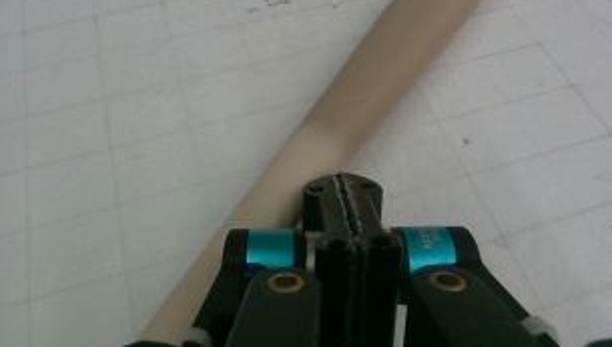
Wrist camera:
I'd like the distance from the camera to the point at [386, 341].

Roughly 7 centimeters from the viewpoint.

please estimate depth for the point at [49, 327]

Roughly 10 centimeters.

Depth reading at the point at [576, 273]?

Depth: 11 centimeters.

Would you say the point at [566, 63] is behind the point at [426, 165], depth-wise, from the camera's view? Write 1 for yes and 0 for no.

1

Find the distance between the point at [243, 145] and the camera.

I'd estimate 13 centimeters.

How far is the point at [566, 63] away from the point at [233, 89]?

Around 11 centimeters, point to point.

How far away does the point at [233, 89] sit from the point where this was shot?

About 14 centimeters.

